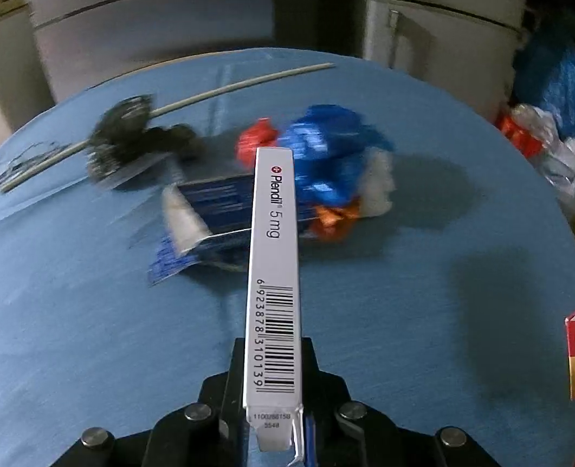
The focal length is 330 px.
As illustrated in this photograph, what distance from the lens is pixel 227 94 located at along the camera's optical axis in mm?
469

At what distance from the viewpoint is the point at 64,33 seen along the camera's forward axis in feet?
1.864

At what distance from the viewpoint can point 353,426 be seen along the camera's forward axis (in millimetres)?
68

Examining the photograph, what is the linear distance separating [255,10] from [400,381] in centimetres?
78.0

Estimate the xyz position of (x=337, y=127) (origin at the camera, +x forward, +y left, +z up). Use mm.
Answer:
(224, -35, 74)

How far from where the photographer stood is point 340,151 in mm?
220

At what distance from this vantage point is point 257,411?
2.89 inches

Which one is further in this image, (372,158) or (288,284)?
(372,158)

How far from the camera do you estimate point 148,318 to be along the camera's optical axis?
0.711 ft

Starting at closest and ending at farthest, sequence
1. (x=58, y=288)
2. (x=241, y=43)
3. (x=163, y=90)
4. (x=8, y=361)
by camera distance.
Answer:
(x=8, y=361) → (x=58, y=288) → (x=163, y=90) → (x=241, y=43)

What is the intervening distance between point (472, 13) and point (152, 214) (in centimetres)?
97.2

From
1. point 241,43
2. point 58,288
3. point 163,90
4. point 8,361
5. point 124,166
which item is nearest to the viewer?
point 8,361

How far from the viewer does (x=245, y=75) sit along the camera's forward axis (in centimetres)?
52.5

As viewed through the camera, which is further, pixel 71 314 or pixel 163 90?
pixel 163 90

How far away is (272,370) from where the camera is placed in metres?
0.078

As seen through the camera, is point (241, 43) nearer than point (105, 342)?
No

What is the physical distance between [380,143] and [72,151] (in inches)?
15.44

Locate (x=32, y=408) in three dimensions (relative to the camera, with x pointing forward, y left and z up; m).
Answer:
(0.161, 0.181, -0.122)

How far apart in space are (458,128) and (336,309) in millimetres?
344

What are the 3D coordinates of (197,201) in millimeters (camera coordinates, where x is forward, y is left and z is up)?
(216, 59, 22)

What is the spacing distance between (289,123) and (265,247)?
0.329 m

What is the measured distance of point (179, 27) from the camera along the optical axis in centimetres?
64.6

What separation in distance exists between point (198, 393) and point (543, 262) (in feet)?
1.038
